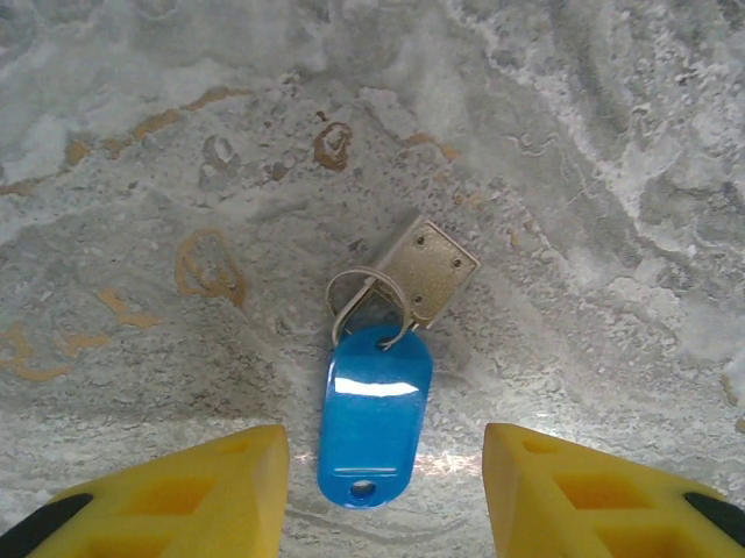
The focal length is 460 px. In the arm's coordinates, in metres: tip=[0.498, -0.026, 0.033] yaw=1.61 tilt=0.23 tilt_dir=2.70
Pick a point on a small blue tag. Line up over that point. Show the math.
Small blue tag: pixel (376, 386)
Going straight down, the gripper lands at: (381, 434)
Gap right in the picture ~ -0.002 m
Gap up in the picture ~ 0.011 m
Picture right, in the arm's axes = (cos(yaw), sin(yaw)) = (cos(1.61), sin(1.61)) = (-0.039, 0.999)
Picture up, in the arm's axes = (-sin(yaw), cos(yaw)) = (-0.999, -0.039)
Move = gap right * picture right + gap up * picture up = -0.002 * (-0.039, 0.999) + 0.011 * (-0.999, -0.039) = (-0.011, -0.002) m
Target = tip + move = (0.498, -0.026) + (-0.011, -0.002) = (0.487, -0.028) m
Distance to move = sqrt((-0.011)**2 + (-0.002)**2) = 0.011 m
Lined up already (within 0.02 m)? 0.011 < 0.02, so yes
